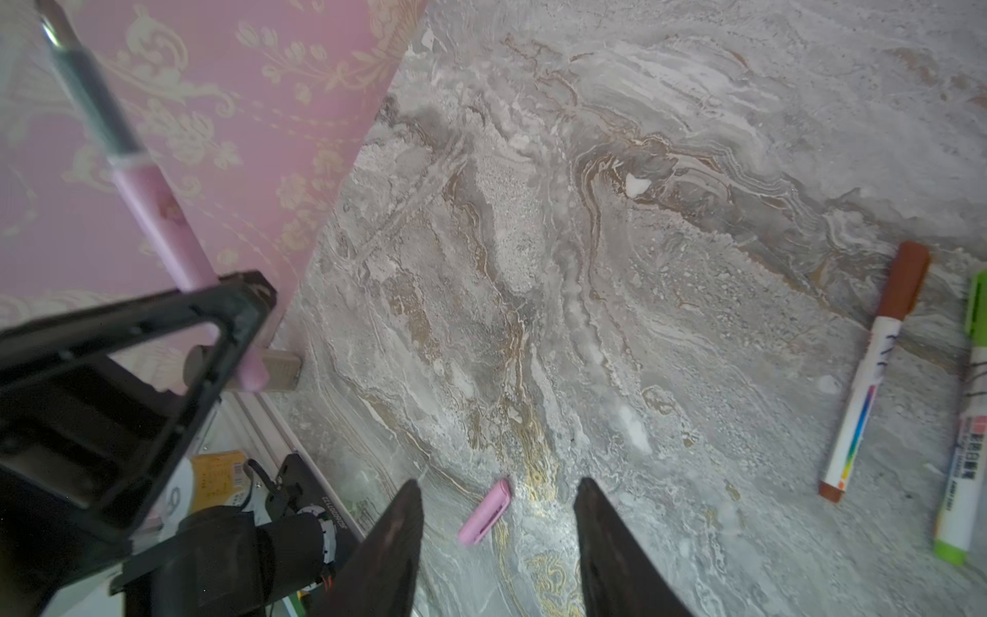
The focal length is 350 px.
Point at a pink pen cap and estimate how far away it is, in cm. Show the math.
Location: (491, 508)
Endpoints: (463, 545), (509, 485)
Span in the image = sqrt((509 - 463)**2 + (545 - 485)**2) = 76 px
Real span ~ 6.1 cm
Distance from the camera = focal length * real span / span in the image = 350 * 6.1 / 76 = 28.1 cm
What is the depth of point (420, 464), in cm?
33.3
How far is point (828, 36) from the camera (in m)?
0.241
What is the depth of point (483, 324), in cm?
33.0
